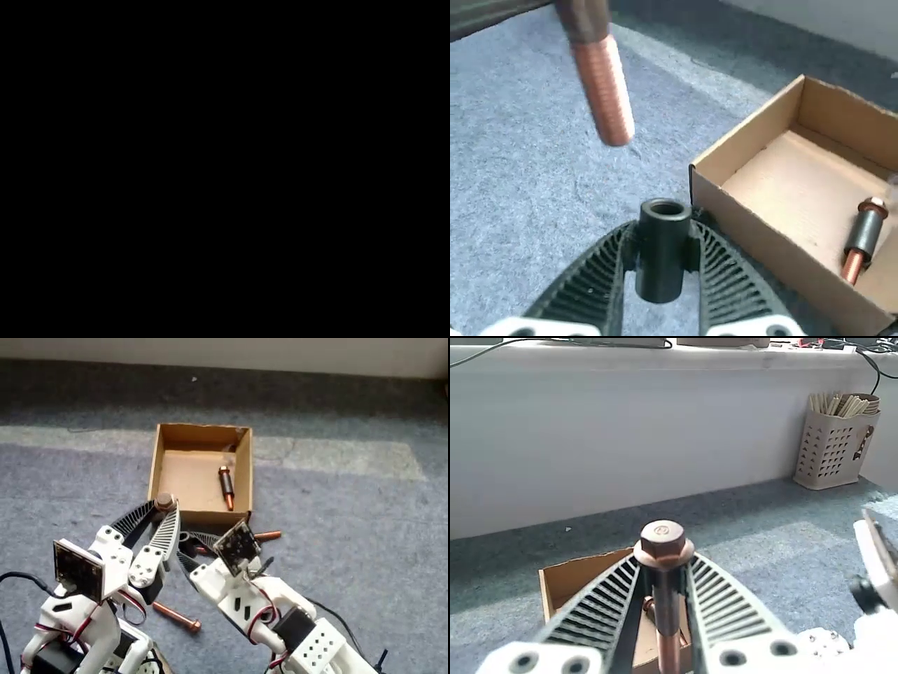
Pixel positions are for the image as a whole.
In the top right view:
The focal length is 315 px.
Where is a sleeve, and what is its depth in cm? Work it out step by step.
Position in the image: (661, 262)
Edges: (659, 303), (666, 198)
Size in the image = sqrt((666 - 659)^2 + (303 - 198)^2) = 105 px
Physical size ≈ 4.0 cm
Depth = focal length * physical size / size in the image = 315 * 4.0 / 105 = 12.0 cm
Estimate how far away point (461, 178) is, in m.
0.302
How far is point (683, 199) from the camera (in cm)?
27.1
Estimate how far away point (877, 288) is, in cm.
18.6
